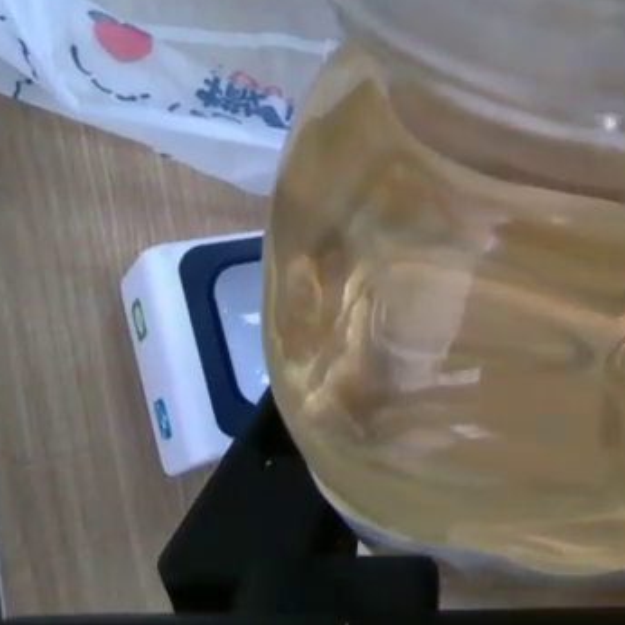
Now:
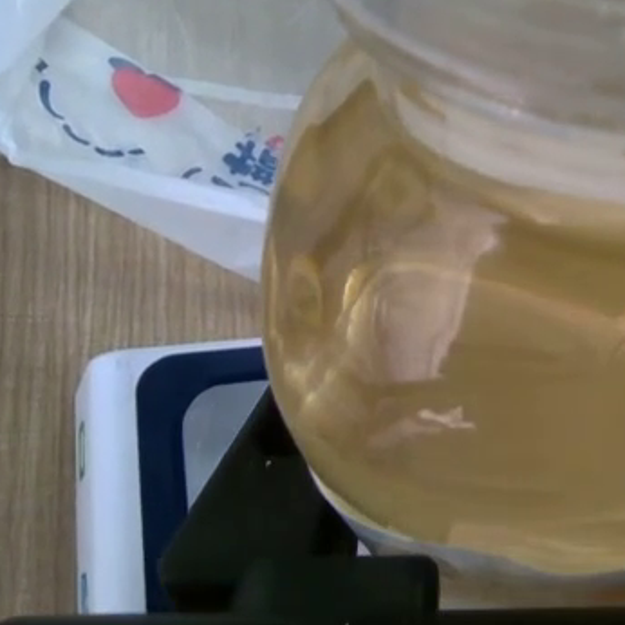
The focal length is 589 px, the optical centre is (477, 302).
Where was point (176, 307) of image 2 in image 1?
[180, 218]
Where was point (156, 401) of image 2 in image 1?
[193, 279]
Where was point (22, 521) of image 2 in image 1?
[100, 376]
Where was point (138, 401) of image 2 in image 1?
[181, 279]
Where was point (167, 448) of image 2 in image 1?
[206, 310]
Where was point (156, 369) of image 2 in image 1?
[189, 255]
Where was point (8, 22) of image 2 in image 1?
[48, 6]
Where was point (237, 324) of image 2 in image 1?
[228, 226]
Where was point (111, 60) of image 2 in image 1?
[89, 13]
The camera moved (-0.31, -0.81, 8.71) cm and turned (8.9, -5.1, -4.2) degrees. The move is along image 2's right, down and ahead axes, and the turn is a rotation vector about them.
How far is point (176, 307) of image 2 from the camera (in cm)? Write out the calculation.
In image 1: (180, 218)
Lens distortion: small
Without the rotation = (180, 218) rotated by (-8.9, 5.1, 4.2) degrees = (249, 293)
Parallax in x = 249 - 176 = 73 px
Pixels from centre = 249 - 477 = -228 px
Depth = (focal length * move right - pixels from centre * move ahead) / parallax = (589 * (-0.31) - (-228) * 8.71) / 73 = (-182.59 - (-1985.88)) / 73 = 1803.29 / 73 = 24.7 cm
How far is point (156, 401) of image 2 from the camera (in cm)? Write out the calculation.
In image 1: (193, 279)
Lens distortion: small
Without the rotation = (193, 279) rotated by (-8.9, 5.1, 4.2) degrees = (253, 352)
Parallax in x = 253 - 156 = 97 px
Pixels from centre = 253 - 477 = -224 px
Depth = (focal length * move right - pixels from centre * move ahead) / parallax = (589 * (-0.31) - (-224) * 8.71) / 97 = (-182.59 - (-1951.04)) / 97 = 1768.45 / 97 = 18.2 cm
